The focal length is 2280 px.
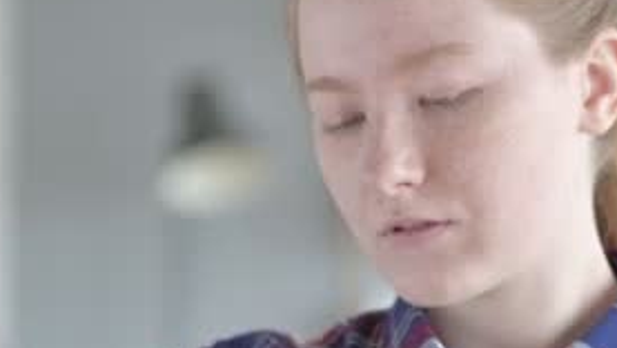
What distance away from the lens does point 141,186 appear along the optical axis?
744cm

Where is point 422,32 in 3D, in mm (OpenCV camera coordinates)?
(60, -75, 1205)

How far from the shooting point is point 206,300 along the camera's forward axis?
7.34 m

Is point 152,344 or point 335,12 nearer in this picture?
point 335,12

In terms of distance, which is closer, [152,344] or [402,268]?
[402,268]

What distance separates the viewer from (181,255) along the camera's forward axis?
7.35 meters

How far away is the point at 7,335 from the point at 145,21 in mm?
1117

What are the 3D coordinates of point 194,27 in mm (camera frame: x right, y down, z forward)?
(-369, -475, 7437)

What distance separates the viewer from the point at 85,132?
748 centimetres

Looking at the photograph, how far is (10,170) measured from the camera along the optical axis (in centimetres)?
748

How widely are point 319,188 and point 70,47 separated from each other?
0.93 metres

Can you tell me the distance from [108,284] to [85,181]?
0.35 metres

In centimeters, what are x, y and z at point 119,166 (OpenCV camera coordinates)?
(-62, -3, 746)

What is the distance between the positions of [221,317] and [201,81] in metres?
0.89

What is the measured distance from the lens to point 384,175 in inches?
47.0

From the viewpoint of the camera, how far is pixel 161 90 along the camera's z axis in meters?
7.45

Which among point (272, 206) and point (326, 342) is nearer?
point (326, 342)

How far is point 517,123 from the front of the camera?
1.23 m

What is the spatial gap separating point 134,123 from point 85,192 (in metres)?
0.28

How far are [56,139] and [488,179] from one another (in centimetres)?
634

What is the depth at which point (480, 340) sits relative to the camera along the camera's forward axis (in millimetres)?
1308
